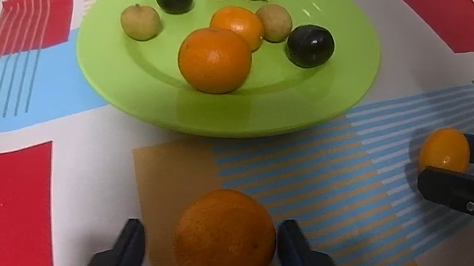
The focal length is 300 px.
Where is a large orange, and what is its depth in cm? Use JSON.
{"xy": [224, 239], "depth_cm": 9.9}
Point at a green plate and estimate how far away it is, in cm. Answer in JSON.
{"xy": [355, 77], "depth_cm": 16.5}
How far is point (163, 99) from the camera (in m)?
0.16
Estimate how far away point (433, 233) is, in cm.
12.7
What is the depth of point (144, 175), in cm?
15.0
